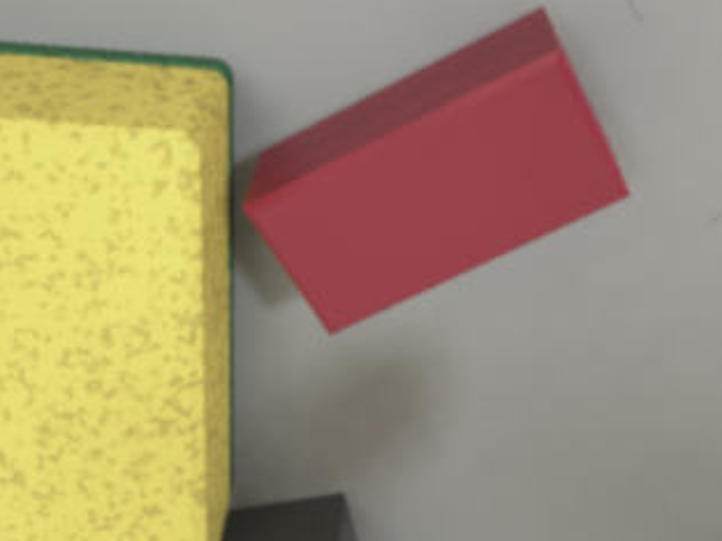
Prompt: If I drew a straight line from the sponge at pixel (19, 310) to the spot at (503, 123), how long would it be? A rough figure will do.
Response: 86 millimeters

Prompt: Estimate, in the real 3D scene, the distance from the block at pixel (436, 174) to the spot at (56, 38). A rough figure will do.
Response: 76 millimeters

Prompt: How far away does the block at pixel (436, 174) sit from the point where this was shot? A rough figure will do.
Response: 182 millimeters

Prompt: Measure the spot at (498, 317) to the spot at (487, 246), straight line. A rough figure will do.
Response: 43 millimeters

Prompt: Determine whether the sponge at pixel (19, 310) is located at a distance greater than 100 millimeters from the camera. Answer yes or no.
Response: Yes

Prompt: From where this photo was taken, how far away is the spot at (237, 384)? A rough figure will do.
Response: 239 millimeters

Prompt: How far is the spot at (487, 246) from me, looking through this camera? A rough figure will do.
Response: 189 millimeters

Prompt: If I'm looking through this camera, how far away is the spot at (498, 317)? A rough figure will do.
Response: 228 millimeters

